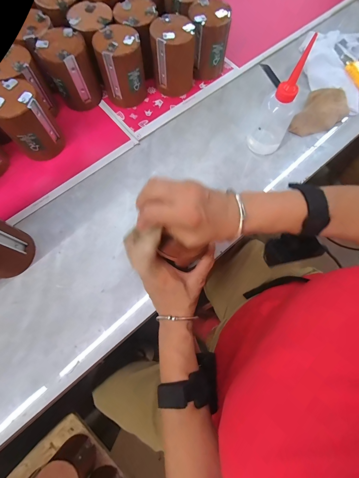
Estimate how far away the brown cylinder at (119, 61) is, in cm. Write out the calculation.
Edge pixels: (112, 24), (132, 107)
Physical size ≈ 15.8 cm
Apparent size = √((132 − 112)² + (107 − 24)²) = 85 px
Focal length ≈ 240 px
Distance = focal length × physical size ÷ apparent size = 240 × 15.8 ÷ 85 = 44.6 cm
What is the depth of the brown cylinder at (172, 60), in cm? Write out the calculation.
Edge pixels: (172, 14), (172, 97)
Physical size ≈ 15.7 cm
Apparent size = 97 − 14 = 83 px
Distance = focal length × physical size ÷ apparent size = 240 × 15.7 ÷ 83 = 45.4 cm
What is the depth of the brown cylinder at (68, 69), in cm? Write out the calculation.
Edge pixels: (52, 28), (86, 110)
Physical size ≈ 16.4 cm
Apparent size = √((86 − 52)² + (110 − 28)²) = 89 px
Distance = focal length × physical size ÷ apparent size = 240 × 16.4 ÷ 89 = 44.2 cm
